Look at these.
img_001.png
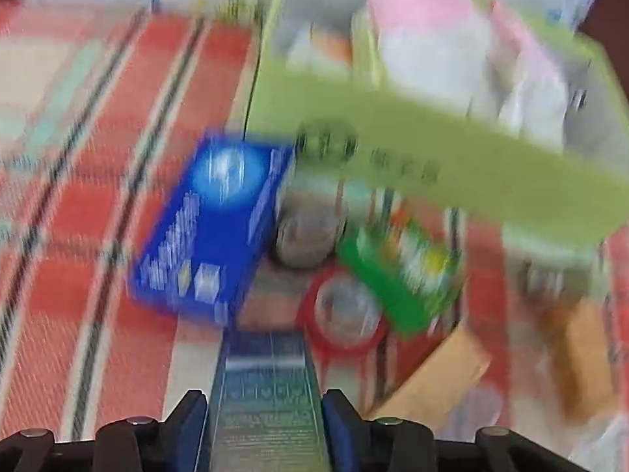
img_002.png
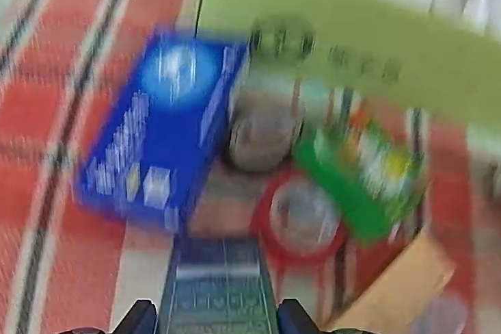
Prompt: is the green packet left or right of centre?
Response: right

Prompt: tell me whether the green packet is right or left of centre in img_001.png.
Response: right

